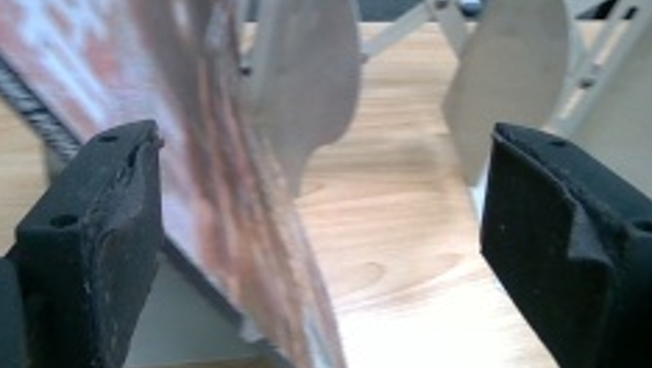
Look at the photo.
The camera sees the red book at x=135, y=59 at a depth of 167 mm.
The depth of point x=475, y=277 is 364 mm.
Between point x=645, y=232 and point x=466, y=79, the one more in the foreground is point x=645, y=232.
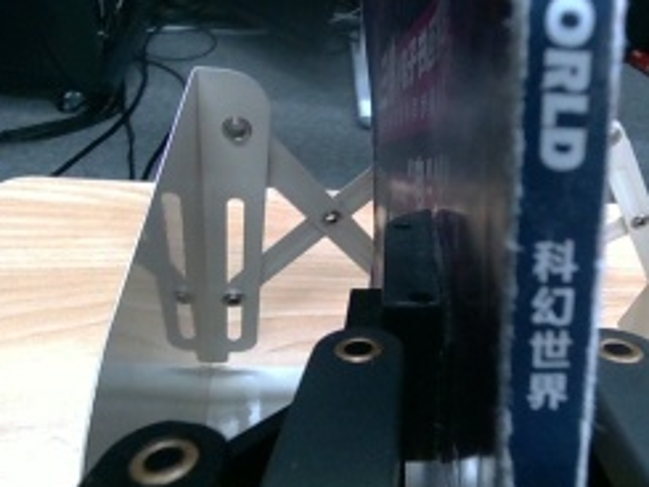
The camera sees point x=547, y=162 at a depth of 40 mm.
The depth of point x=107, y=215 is 369 mm.
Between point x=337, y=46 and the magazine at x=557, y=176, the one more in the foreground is the magazine at x=557, y=176.
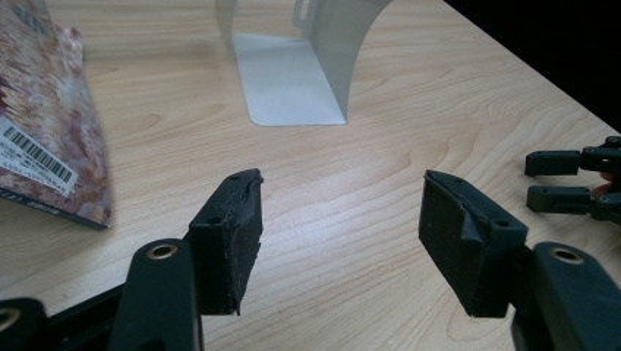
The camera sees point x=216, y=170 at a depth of 220 mm.
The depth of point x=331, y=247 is 205 mm.
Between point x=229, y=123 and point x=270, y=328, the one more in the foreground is point x=270, y=328.
